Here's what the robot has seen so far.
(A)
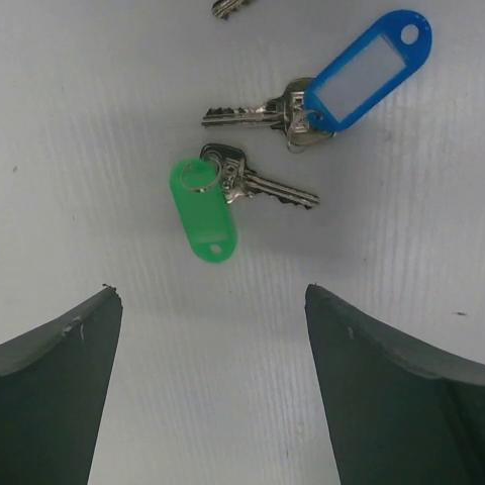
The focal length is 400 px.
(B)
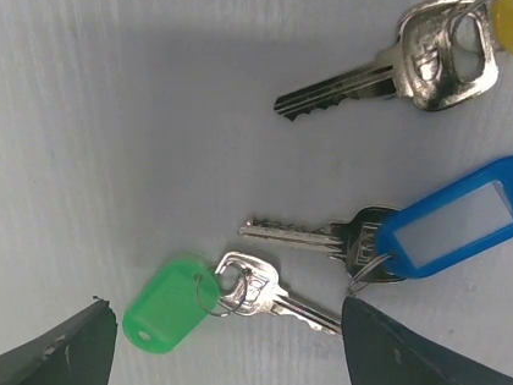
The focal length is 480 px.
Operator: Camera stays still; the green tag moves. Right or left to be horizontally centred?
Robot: right
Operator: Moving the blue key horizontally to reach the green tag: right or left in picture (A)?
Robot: left
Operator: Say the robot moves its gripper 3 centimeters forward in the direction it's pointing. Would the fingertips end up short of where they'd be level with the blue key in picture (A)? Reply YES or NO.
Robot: YES
